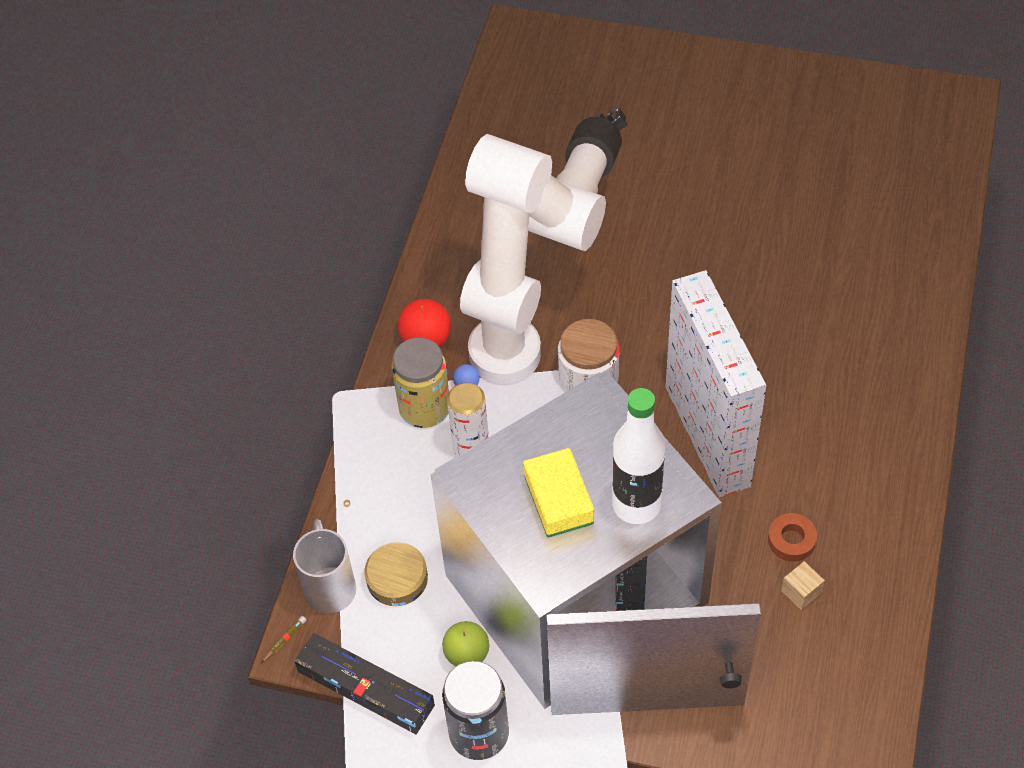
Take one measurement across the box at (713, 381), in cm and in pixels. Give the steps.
Actual span ≈ 26.2 cm
Edges: (671, 294), (753, 464)
Apparent span = sqrt((753 - 671)^2 + (464 - 294)^2) = 189 px
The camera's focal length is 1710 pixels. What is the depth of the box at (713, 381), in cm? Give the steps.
Depth = focal length * actual span / apparent span = 1710 * 26.2 / 189 = 237.0 cm
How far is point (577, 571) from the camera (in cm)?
205.1
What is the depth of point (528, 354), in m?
2.520
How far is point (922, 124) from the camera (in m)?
2.793
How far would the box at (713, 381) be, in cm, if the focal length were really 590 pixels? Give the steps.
Depth = focal length * actual span / apparent span = 590 * 26.2 / 189 = 81.8 cm
